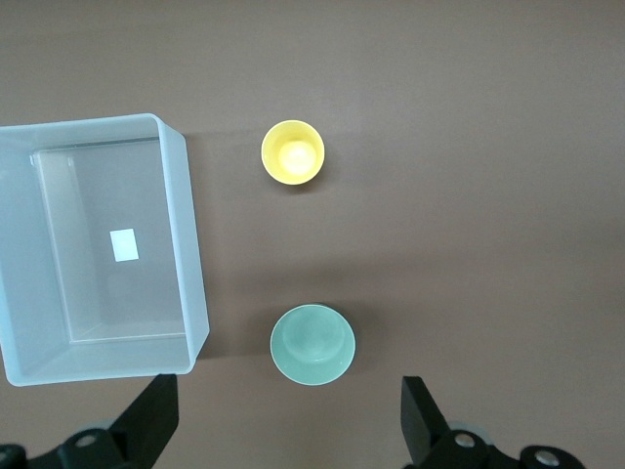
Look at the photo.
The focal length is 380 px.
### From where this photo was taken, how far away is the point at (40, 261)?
In this image, the depth of the point at (40, 261) is roughly 53.5 centimetres.

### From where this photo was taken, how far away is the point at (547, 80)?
In this image, the depth of the point at (547, 80) is roughly 51.8 centimetres.

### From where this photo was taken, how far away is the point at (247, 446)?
In this image, the depth of the point at (247, 446) is roughly 60.7 centimetres.

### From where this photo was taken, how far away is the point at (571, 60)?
In this image, the depth of the point at (571, 60) is roughly 51.4 centimetres.

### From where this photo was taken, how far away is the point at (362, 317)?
In this image, the depth of the point at (362, 317) is roughly 57.1 centimetres.

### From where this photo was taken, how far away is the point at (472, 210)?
In this image, the depth of the point at (472, 210) is roughly 54.6 centimetres.

